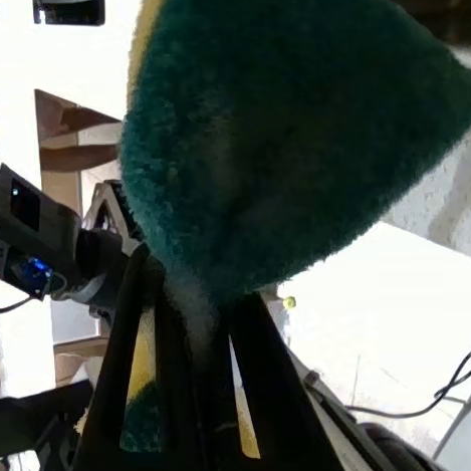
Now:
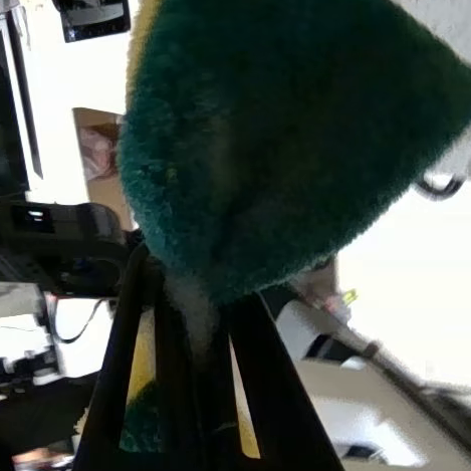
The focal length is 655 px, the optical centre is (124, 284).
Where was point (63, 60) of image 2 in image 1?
[30, 41]
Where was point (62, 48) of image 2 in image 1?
[31, 28]
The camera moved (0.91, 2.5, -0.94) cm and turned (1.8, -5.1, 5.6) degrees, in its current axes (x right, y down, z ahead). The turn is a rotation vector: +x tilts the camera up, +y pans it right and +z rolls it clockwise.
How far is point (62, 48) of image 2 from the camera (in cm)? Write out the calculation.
Same point in image 1: (31, 28)
Lens distortion: small
With the camera's turn undone = (31, 28) rotated by (-1.8, 5.1, -5.6) degrees = (68, 61)
Parallax in y = 61 - 48 = 13 px
Pixels from centre = 61 - 284 = -223 px
Depth = (focal length * move down - pixels from centre * move ahead) / parallax = (655 * 2.5 - (-223) * (-0.94)) / 13 = (1637.5 - 209.62) / 13 = 1427.88 / 13 = 109.8 cm
